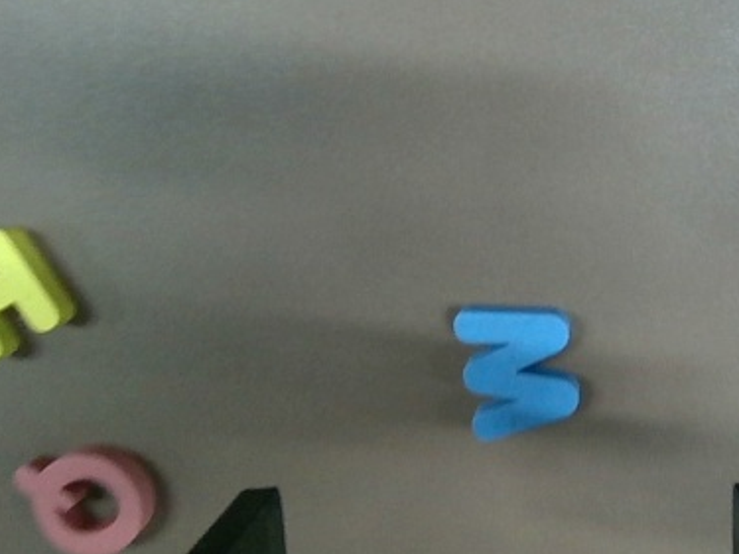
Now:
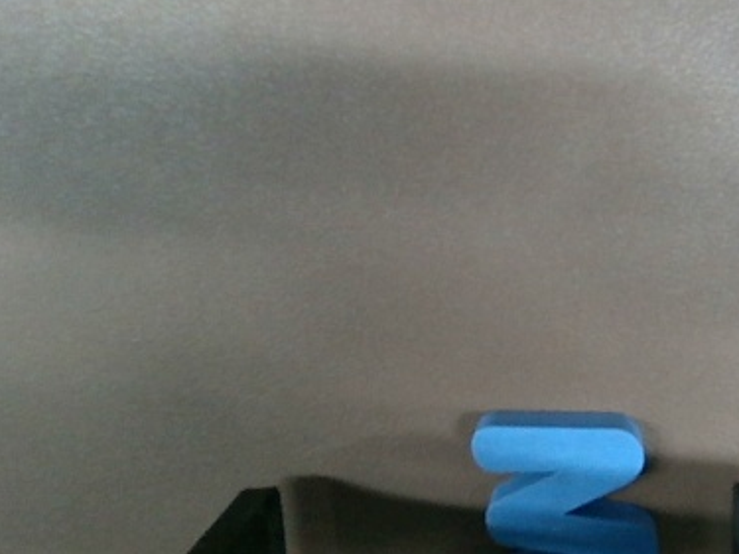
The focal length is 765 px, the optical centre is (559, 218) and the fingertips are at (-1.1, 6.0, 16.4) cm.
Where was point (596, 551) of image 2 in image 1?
[537, 397]
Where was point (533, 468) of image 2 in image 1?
[494, 341]
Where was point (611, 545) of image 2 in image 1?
[548, 394]
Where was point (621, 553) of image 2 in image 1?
[554, 399]
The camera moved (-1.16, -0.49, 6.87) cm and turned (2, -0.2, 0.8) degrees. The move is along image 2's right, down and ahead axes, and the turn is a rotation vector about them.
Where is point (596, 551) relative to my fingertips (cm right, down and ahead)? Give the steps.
Match in image 1: (537, 397)
Lens distortion: small
With the camera's turn undone = (537, 397) rotated by (-2, 0.2, -0.8) degrees = (542, 426)
Shift in y = 426 − 551 = -125 px
Pixels from centre = 426 − 218 = 208 px
Depth = (focal length × move down − pixels from centre × move ahead) / shift = (765 × (-0.49) − 208 × 6.87) / (-125) = (-374.85 − 1428.96) / (-125) = -1803.81 / (-125) = 14.4 cm
Right of the camera = (x − centre x) × depth / focal length = (596 − 559) × 14.4 / 765 = 0.7 cm
Down from the camera = (y − centre y) × depth / focal length = (551 − 218) × 14.4 / 765 = 6.3 cm
From the fingertips = (right, down, depth) − fingertips = (0.7, 6.3, 14.4) − (-1.1, 6.0, 16.4) = (1.8, 0.3, -2.0) cm
Between the fingers? yes
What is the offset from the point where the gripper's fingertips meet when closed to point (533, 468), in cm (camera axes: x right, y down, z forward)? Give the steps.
Match in image 1: (494, 341)
Lens distortion: small
With the camera's turn undone = (494, 341) rotated by (-2, 0.2, -0.8) degrees = (498, 369)
Shift in y = 369 − 468 = -99 px
Pixels from centre = 369 − 218 = 151 px
Depth = (focal length × move down − pixels from centre × move ahead) / shift = (765 × (-0.49) − 151 × 6.87) / (-99) = (-374.85 − 1037.37) / (-99) = -1412.22 / (-99) = 14.3 cm
Right of the camera = (x − centre x) × depth / focal length = (533 − 559) × 14.3 / 765 = -0.5 cm
Down from the camera = (y − centre y) × depth / focal length = (468 − 218) × 14.3 / 765 = 4.7 cm
From the fingertips = (right, down, depth) − fingertips = (-0.5, 4.7, 14.3) − (-1.1, 6.0, 16.4) = (0.6, -1.3, -2.1) cm
Between the fingers? maybe
